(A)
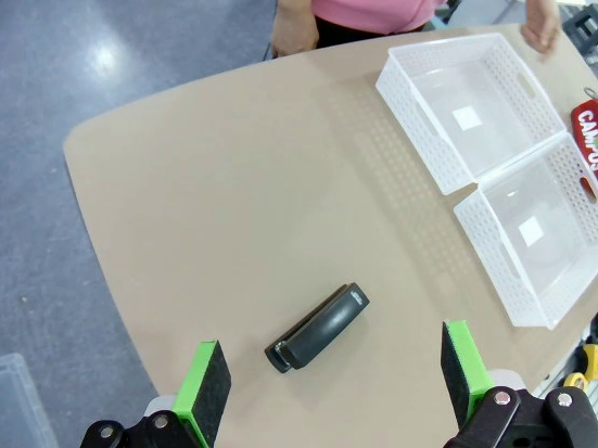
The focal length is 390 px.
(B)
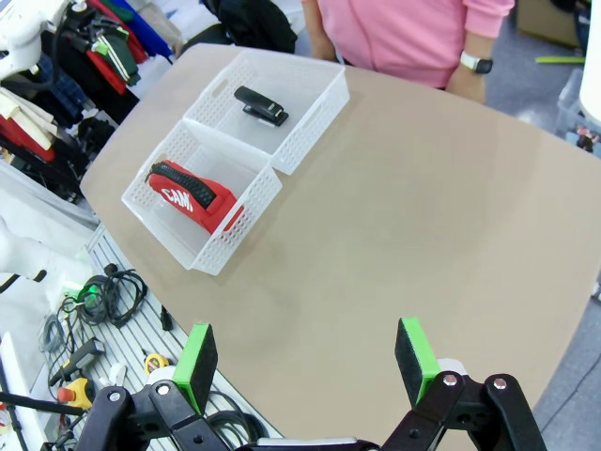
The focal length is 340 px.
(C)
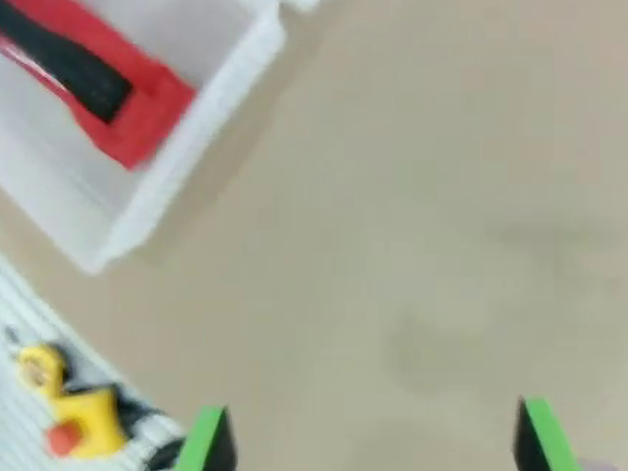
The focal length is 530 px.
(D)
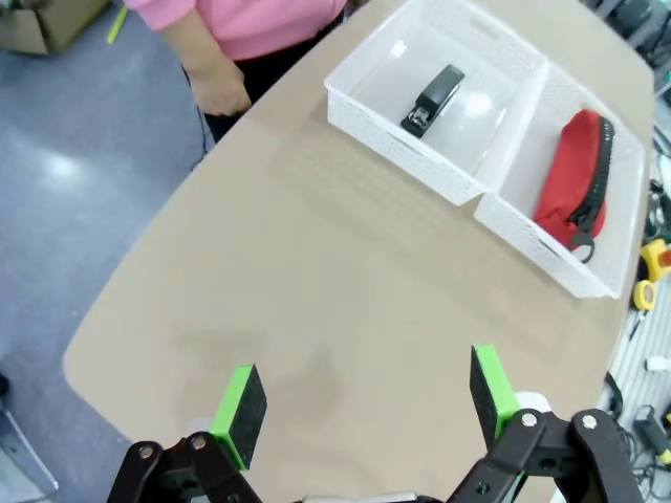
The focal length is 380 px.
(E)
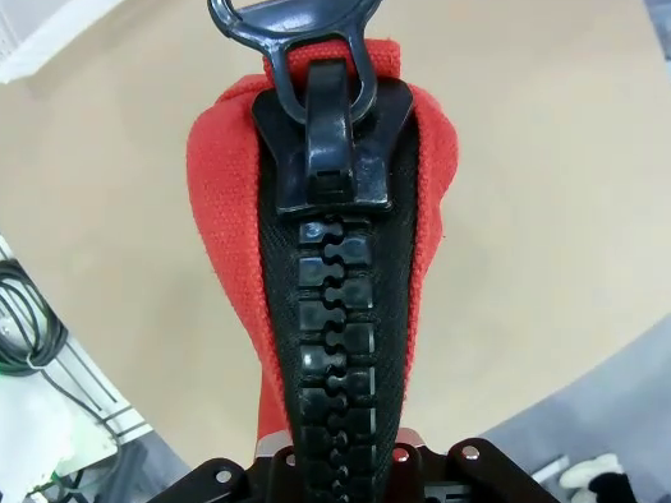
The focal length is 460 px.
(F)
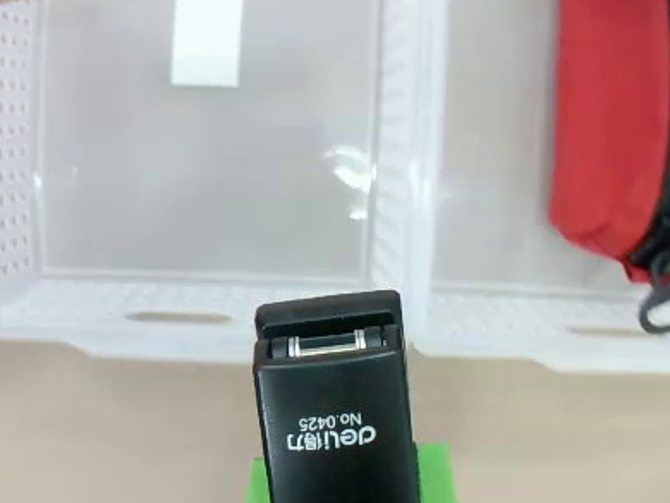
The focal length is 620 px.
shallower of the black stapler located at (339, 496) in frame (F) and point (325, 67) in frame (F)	The black stapler located at (339, 496) in frame (F)
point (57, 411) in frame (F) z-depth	0.350 m
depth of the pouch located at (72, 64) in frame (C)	0.294 m
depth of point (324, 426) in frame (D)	0.366 m
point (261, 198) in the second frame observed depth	0.548 m
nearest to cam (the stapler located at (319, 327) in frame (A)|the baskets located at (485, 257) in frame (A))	The stapler
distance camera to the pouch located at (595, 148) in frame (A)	0.628 m
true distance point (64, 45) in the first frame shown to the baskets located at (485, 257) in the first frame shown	1.848 m
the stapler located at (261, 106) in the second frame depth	0.631 m
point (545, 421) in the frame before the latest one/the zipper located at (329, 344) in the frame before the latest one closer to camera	The zipper located at (329, 344) in the frame before the latest one
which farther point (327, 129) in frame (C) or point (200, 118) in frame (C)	Point (327, 129) in frame (C)
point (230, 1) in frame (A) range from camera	1.728 m
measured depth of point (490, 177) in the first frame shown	0.462 m
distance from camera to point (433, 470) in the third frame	0.378 m
